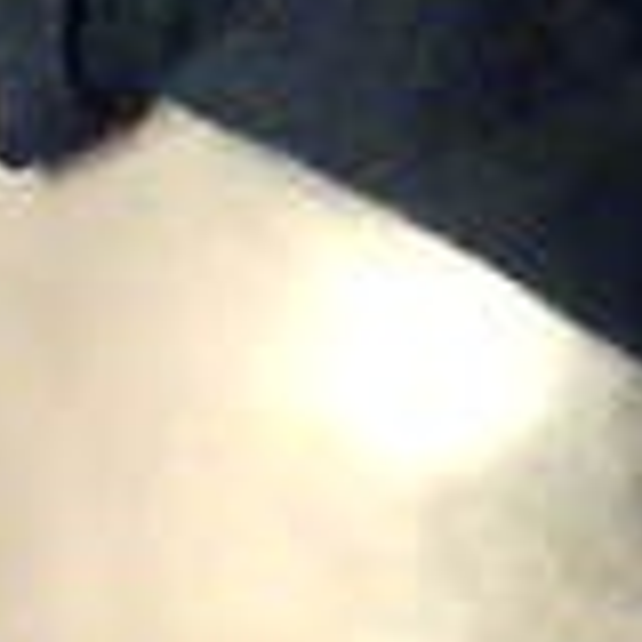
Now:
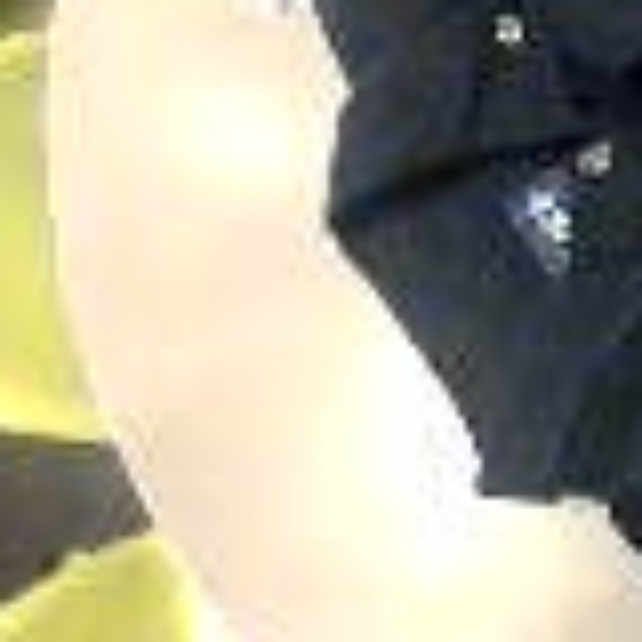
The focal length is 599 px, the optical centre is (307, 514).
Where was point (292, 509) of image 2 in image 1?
out of view
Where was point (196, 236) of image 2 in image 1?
out of view
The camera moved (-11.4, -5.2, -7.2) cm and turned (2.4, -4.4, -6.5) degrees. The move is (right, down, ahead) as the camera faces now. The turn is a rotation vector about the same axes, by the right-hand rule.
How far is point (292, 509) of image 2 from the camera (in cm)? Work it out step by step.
In image 1: out of view, so can't triangulate
Estimated depth ~ 26.9 cm
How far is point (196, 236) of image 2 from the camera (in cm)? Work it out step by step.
In image 1: out of view, so can't triangulate
Estimated depth ~ 27.6 cm
